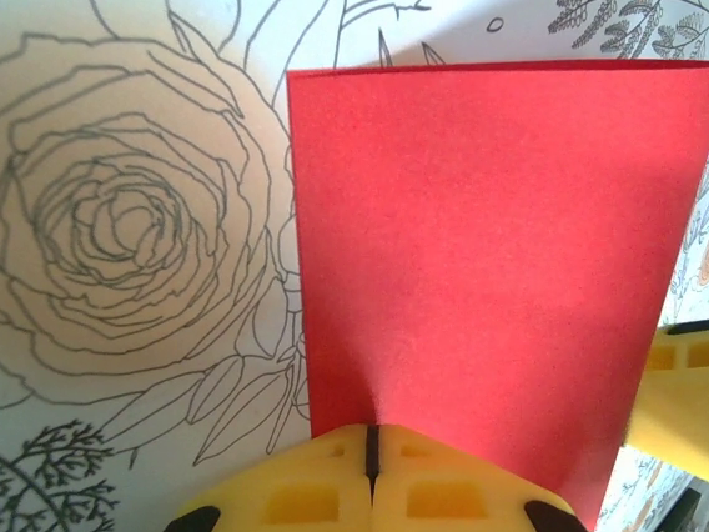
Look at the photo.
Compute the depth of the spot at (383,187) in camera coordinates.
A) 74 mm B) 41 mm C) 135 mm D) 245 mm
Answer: A
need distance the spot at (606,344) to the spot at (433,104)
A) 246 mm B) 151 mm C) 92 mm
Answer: C
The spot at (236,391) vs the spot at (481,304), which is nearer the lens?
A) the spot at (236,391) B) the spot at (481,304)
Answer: A
